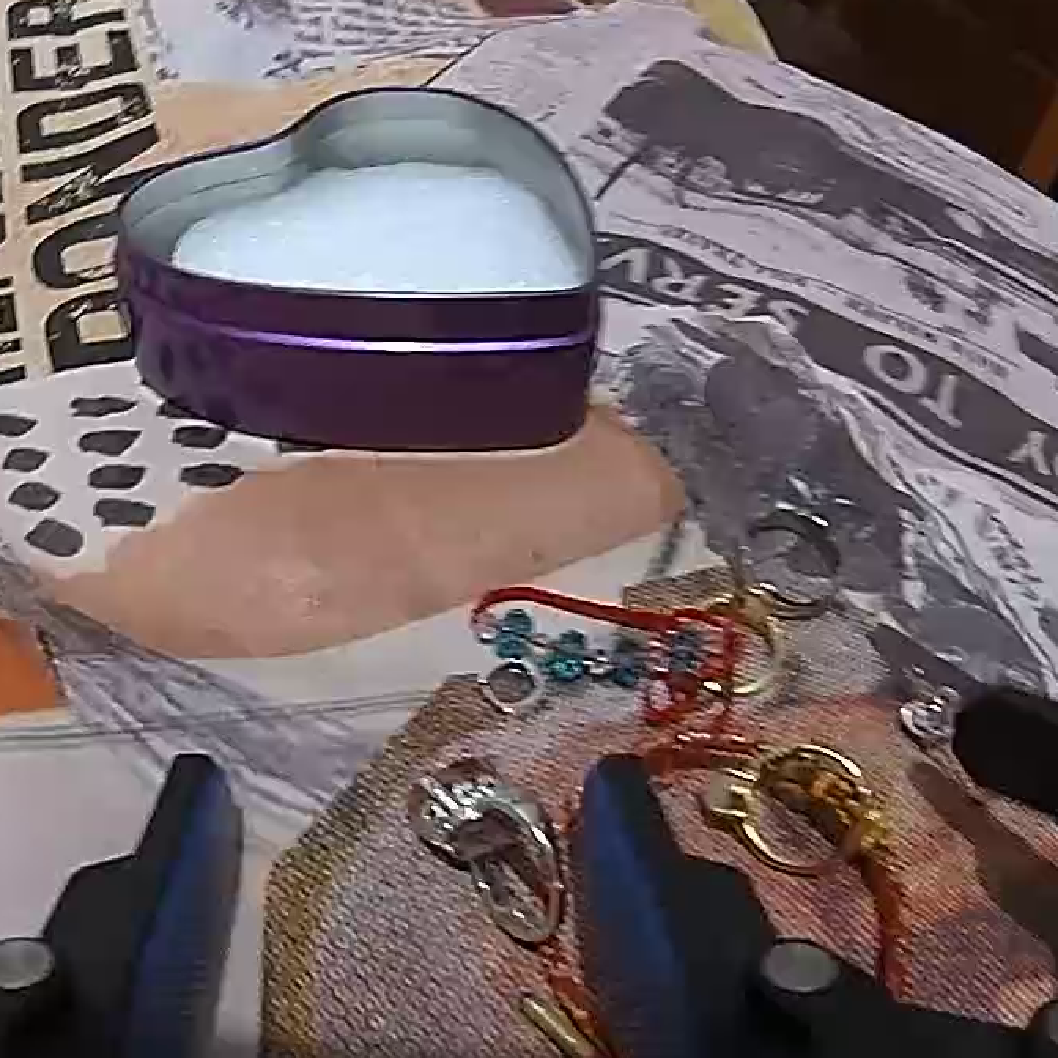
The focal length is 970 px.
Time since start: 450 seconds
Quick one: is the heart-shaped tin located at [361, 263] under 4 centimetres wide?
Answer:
No
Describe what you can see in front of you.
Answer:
A purple heart-shaped container with a white lining inside sits open on a surface covered in printed pictures and lettering. Several silver and gold-coloured rings lie nearer to me, along with a red cord and some blue-green beads. The dark jaws of my gripper show at the bottom of the view.
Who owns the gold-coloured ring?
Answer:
I can't tell from the photo who owns it.
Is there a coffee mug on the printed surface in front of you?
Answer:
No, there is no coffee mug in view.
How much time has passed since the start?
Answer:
450 seconds
